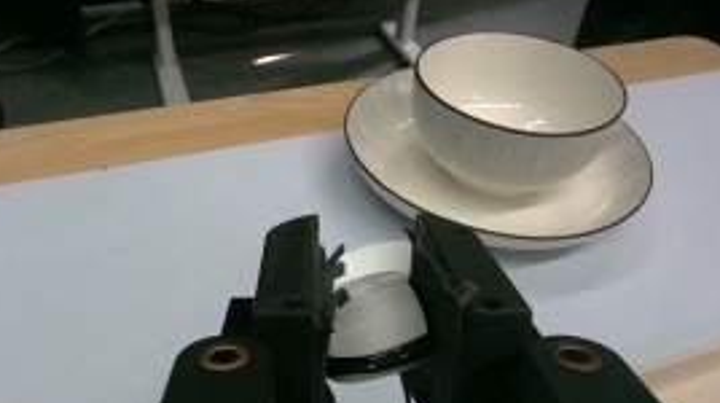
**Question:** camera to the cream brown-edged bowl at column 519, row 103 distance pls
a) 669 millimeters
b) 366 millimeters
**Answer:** b) 366 millimeters

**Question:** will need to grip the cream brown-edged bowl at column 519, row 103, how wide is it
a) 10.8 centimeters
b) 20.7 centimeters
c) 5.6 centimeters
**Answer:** a) 10.8 centimeters

